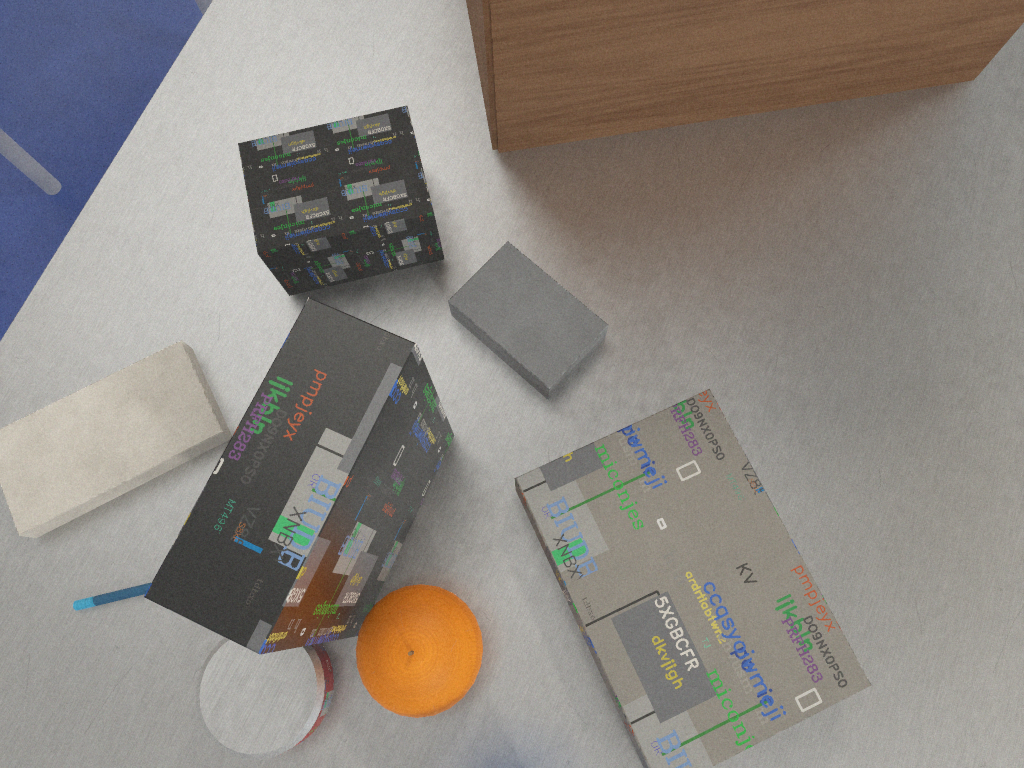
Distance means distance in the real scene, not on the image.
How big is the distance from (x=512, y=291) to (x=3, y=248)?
44.16 inches

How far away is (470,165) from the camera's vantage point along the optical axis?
66.1 cm

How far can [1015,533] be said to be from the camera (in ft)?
1.89

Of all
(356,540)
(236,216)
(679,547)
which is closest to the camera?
(356,540)

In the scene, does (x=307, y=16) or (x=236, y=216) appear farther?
(x=307, y=16)

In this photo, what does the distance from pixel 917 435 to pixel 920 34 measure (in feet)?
0.99

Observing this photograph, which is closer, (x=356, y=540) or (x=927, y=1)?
(x=356, y=540)

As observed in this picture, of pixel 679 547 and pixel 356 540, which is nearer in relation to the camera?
pixel 356 540

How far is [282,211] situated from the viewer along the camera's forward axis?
56.3cm

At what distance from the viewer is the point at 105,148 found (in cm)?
136.6

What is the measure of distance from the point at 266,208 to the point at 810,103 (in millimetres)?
452

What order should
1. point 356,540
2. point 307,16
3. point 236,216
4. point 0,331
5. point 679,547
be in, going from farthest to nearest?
point 0,331 → point 307,16 → point 236,216 → point 679,547 → point 356,540

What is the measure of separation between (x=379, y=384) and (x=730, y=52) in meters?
0.39

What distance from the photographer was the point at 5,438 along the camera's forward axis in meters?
0.58

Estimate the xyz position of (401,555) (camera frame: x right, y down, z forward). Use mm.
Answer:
(-80, 124, 577)

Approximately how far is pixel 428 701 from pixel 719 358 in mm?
326

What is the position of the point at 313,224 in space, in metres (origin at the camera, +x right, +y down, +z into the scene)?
(-0.140, -0.112, 0.560)

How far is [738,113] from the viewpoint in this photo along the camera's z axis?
0.67 meters

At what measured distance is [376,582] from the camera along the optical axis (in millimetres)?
542

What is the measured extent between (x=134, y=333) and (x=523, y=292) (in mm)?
308

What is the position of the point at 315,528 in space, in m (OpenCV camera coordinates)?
(-0.090, 0.066, 0.364)

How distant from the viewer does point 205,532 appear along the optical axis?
36.4cm

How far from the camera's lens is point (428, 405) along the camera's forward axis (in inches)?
18.51
